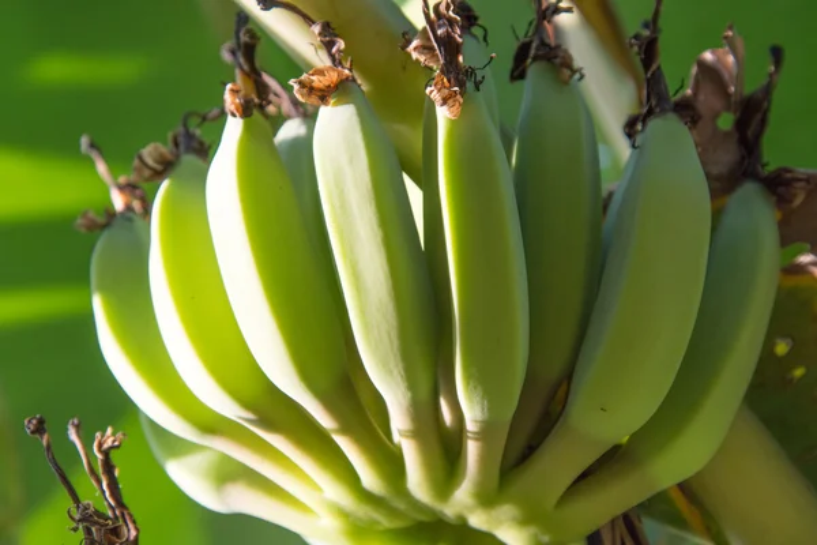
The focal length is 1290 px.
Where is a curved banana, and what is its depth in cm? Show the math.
Position in the image: (289, 293)
Edge pixels: (228, 89), (379, 493)
Size in pixels = sqrt((379 - 228)^2 + (493 - 89)^2) = 431 px
Physical size ≈ 14.0 cm
Distance from the camera = focal length * physical size / size in pixels = 1290 * 14.0 / 431 = 41.9 cm
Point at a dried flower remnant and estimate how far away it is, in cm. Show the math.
Position in the image: (117, 192)
Edge pixels: (87, 135), (119, 213)
Size in pixels = sqrt((119 - 87)^2 + (213 - 135)^2) = 84 px
Physical size ≈ 3.3 cm
Distance from the camera = focal length * physical size / size in pixels = 1290 * 3.3 / 84 = 50.7 cm
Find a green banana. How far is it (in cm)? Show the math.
Position in the image: (380, 277)
Edge pixels: (339, 85), (433, 502)
Size in pixels = sqrt((433 - 339)^2 + (502 - 85)^2) = 427 px
Physical size ≈ 13.4 cm
Distance from the camera = focal length * physical size / size in pixels = 1290 * 13.4 / 427 = 40.5 cm
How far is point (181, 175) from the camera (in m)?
0.466
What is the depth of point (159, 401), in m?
0.458
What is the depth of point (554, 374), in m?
0.436
